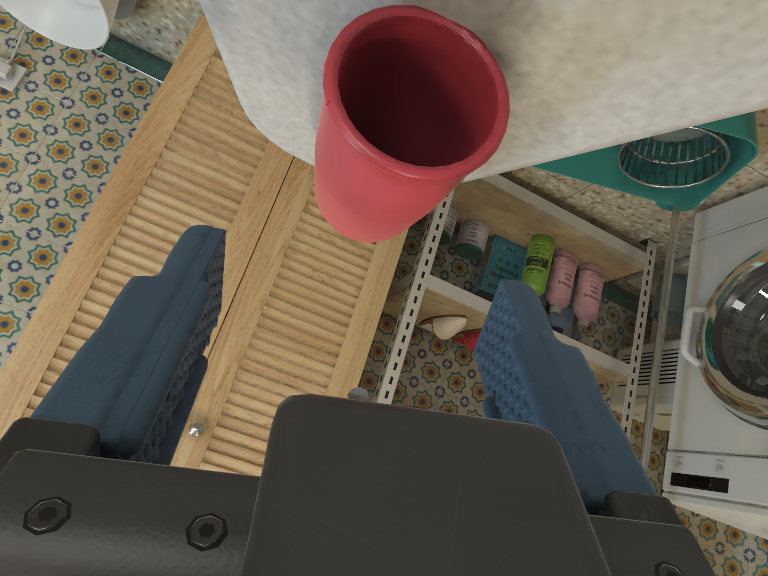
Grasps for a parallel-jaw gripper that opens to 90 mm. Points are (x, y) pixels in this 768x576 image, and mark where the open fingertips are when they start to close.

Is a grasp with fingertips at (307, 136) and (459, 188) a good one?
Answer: Yes

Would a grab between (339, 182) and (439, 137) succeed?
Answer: No

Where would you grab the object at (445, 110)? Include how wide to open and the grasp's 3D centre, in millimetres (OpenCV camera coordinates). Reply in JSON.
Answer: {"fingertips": [[304, 108], [480, 183]], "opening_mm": 70, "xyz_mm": [4, -51, 194]}

